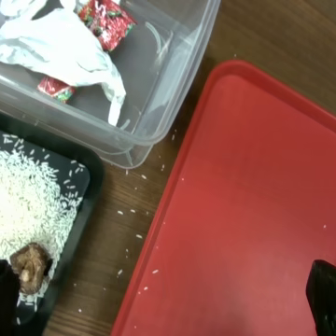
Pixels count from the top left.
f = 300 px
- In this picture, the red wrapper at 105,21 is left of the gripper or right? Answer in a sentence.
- For alignment with the red wrapper at 105,21, the direction of travel is left.
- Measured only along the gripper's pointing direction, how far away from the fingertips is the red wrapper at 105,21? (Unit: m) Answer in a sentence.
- Along the tool axis, the red wrapper at 105,21 sits beyond the tool tip by 0.274 metres.
